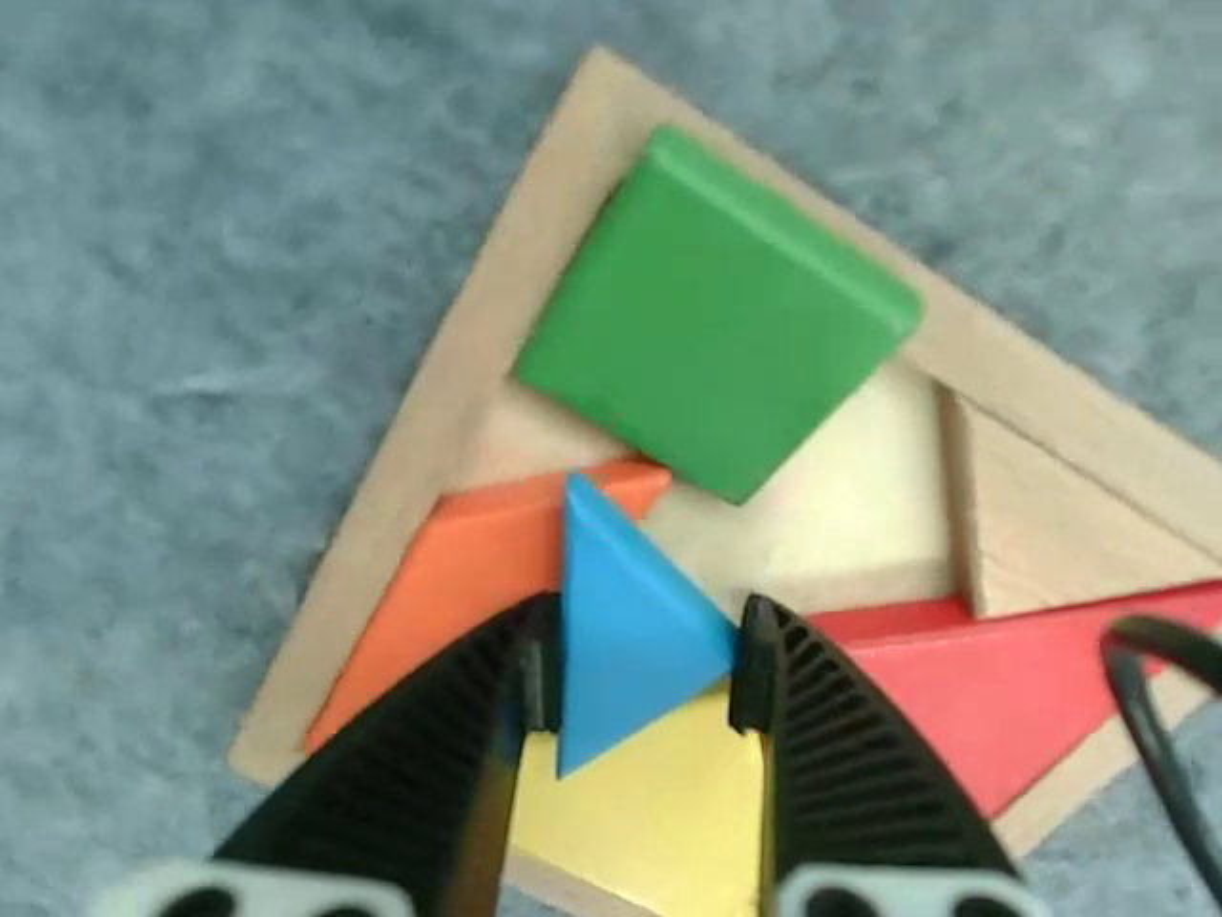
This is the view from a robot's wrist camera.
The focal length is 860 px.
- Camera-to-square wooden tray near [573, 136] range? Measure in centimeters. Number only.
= 9.2
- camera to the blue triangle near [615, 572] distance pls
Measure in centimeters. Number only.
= 11.0
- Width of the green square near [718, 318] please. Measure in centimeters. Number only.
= 3.4
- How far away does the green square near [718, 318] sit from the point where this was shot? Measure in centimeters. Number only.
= 9.4
